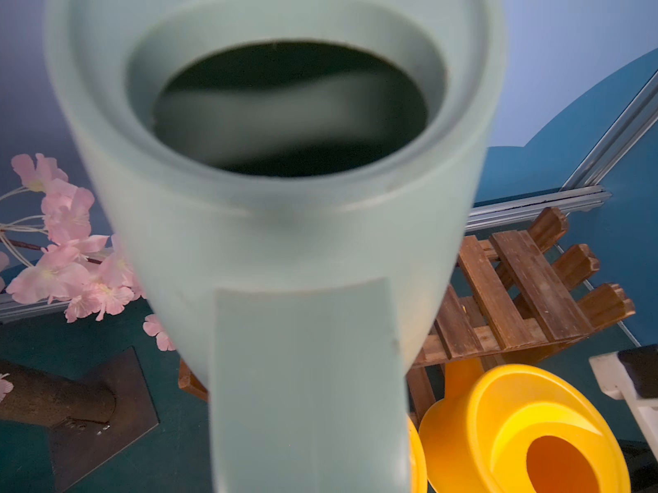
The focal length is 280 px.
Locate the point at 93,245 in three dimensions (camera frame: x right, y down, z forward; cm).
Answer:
(-17.1, -0.1, 19.9)

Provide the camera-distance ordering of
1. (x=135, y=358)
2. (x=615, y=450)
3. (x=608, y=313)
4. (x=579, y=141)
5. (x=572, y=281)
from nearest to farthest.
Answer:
1. (x=615, y=450)
2. (x=608, y=313)
3. (x=572, y=281)
4. (x=135, y=358)
5. (x=579, y=141)

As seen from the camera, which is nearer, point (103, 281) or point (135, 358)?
point (103, 281)

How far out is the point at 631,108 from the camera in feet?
1.52

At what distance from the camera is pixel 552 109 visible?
1.444 feet

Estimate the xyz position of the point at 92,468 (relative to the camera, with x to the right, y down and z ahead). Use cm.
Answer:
(-32.8, 28.8, 36.8)

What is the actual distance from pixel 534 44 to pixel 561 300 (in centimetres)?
32.6

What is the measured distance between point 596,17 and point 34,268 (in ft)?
2.02

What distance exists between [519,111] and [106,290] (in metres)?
0.56

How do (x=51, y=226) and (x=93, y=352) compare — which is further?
(x=93, y=352)

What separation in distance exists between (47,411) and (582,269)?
54.4 centimetres

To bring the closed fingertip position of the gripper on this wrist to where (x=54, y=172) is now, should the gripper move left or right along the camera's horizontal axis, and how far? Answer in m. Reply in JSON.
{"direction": "left", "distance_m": 0.196}

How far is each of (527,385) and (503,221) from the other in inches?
18.48

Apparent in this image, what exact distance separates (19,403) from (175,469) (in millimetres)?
197

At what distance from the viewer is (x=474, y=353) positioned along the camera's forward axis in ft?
0.62

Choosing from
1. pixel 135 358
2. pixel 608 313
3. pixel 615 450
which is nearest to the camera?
pixel 615 450

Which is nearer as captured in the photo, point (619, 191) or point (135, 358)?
point (135, 358)

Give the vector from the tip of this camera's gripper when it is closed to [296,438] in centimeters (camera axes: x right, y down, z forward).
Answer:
(-0.4, -2.6, -5.2)

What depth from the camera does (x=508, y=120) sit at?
1.431ft

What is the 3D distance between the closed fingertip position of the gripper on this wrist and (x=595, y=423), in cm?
18.1

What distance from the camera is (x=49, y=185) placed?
193 mm

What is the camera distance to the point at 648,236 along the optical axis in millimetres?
493

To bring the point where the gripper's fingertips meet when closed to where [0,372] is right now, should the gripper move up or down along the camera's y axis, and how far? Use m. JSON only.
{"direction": "down", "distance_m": 0.061}

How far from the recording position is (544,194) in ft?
1.86

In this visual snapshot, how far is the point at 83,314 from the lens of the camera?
8.70 inches

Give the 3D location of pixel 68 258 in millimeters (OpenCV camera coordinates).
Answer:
(-178, 8, 187)

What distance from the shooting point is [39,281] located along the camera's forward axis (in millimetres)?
178
